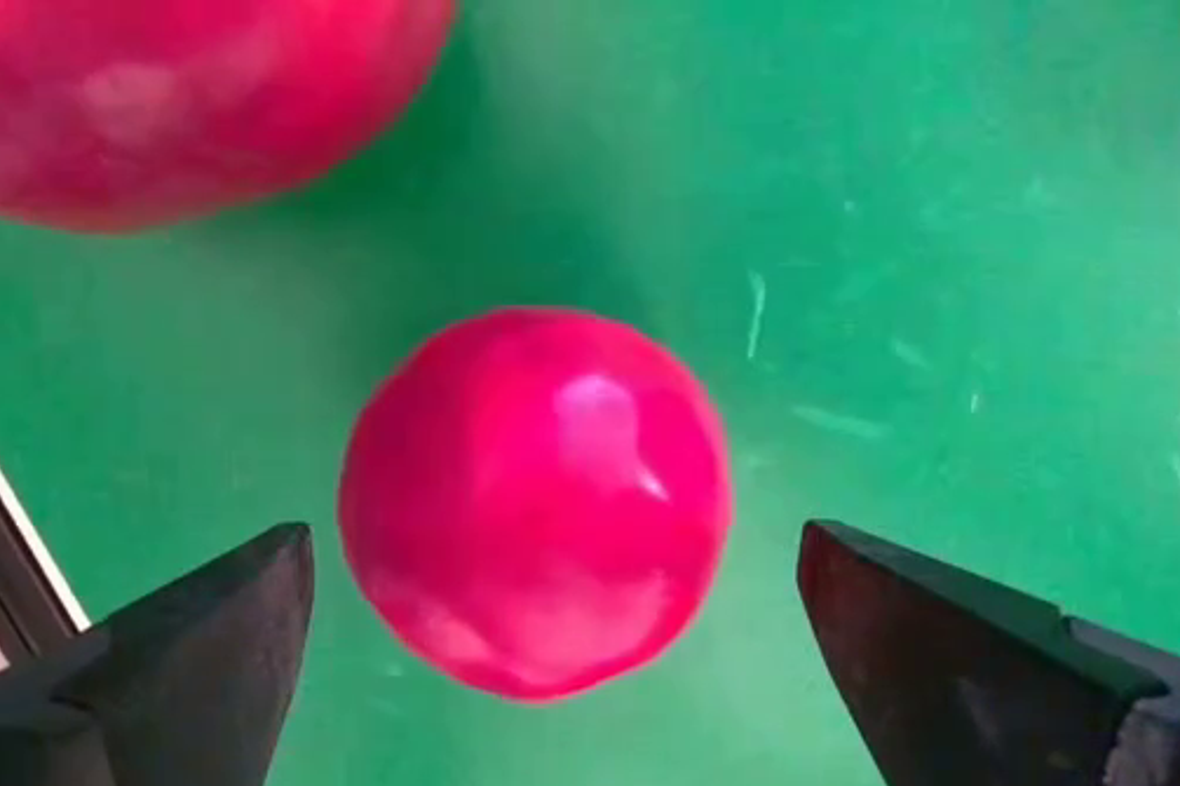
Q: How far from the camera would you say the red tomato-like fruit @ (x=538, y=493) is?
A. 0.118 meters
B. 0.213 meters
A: A
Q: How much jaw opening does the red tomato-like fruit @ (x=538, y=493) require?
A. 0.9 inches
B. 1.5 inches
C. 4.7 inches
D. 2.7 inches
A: D
